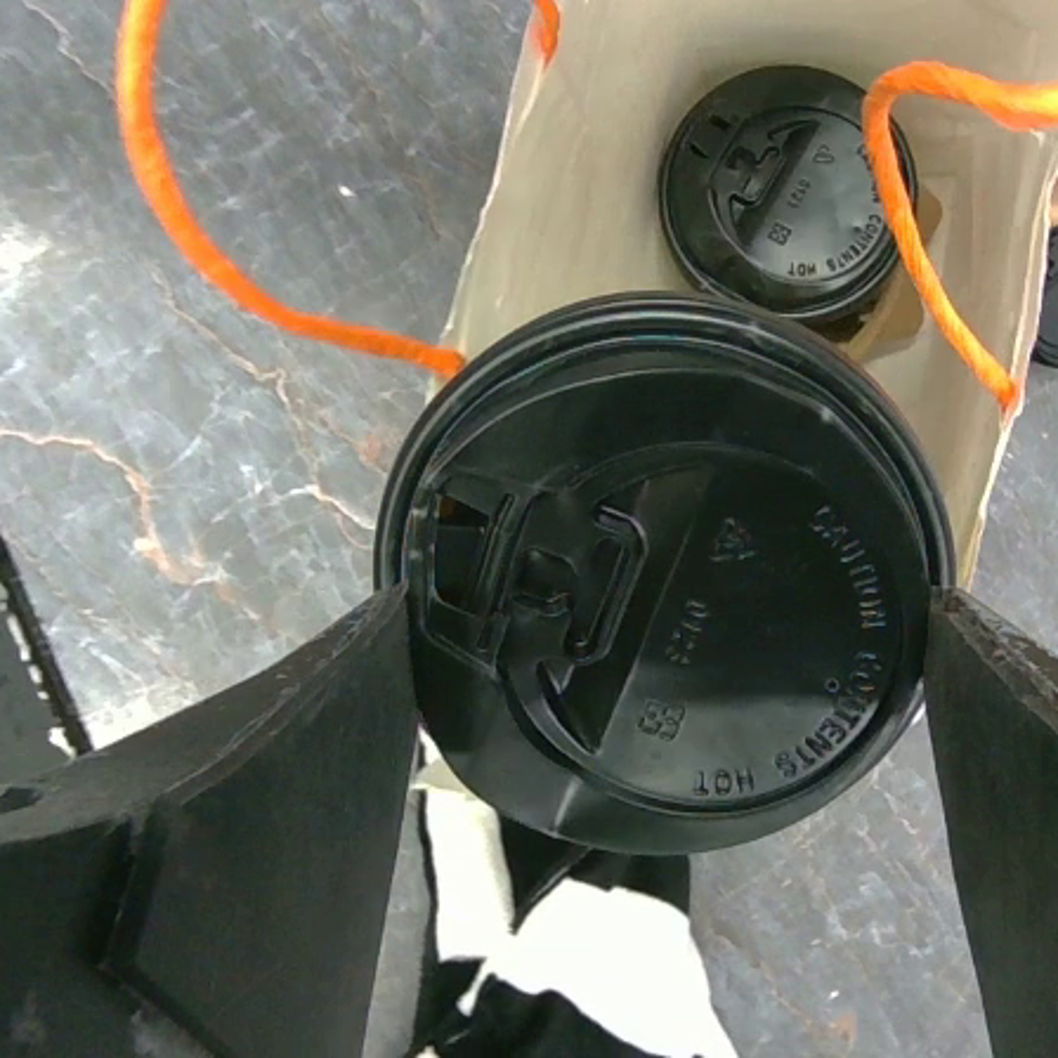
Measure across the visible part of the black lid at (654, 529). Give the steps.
Physical size ≈ 8.3 cm
Endpoints: (580, 306), (757, 835)
Apparent size = √((757 - 580)² + (835 - 306)²) = 558 px
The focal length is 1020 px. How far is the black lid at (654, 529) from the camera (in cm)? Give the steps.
Depth = focal length × physical size / apparent size = 1020 × 8.3 / 558 = 15.2 cm
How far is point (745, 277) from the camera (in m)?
0.340
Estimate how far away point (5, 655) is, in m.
0.377
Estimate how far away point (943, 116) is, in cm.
32.8
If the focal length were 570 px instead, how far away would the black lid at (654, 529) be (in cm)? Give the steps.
Depth = focal length × physical size / apparent size = 570 × 8.3 / 558 = 8.5 cm
